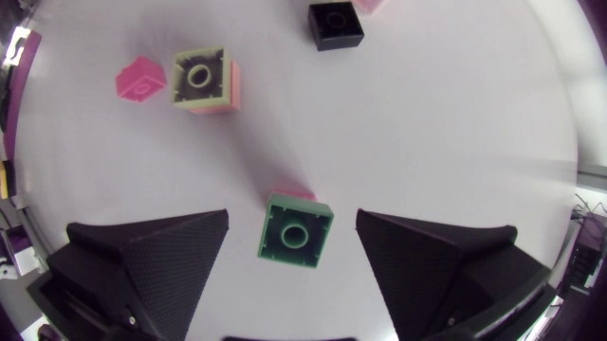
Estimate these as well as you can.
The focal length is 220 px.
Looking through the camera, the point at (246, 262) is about 16cm away.
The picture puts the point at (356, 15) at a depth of 12cm.
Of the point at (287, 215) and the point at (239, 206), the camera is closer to the point at (287, 215).
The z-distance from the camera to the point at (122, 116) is 15cm.
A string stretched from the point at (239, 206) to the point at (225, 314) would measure 12cm.
